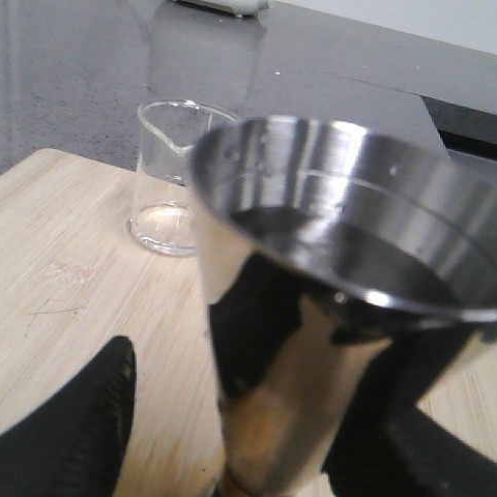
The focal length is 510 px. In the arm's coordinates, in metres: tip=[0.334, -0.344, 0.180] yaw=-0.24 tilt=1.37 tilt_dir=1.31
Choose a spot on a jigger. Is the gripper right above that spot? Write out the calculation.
Jigger: at (364, 263)
Where the gripper would land: (228, 373)
Gap right in the picture ≈ 0.017 m
Gap up in the picture ≈ -0.010 m, after correcting for the viewing angle (in raw pixels, the point is above the landing spot)
Picture right, in the arm's axes = (cos(yaw), sin(yaw)) = (cos(-0.24), sin(-0.24)) = (0.971, -0.238)
Picture up, in the arm's axes = (-sin(yaw), cos(yaw)) = (0.238, 0.971)
Move = gap right · picture right + gap up · picture up = 0.017 · (0.971, -0.238) + (-0.010) · (0.238, 0.971) = (0.014, -0.014) m
Target = tip + move = (0.334, -0.344) + (0.014, -0.014) = (0.348, -0.358) m
Distance to move = √(0.014² + (-0.014)²) = 0.01980 m
Lined up (within 0.02 m)? 0.01980 < 0.02, so yes
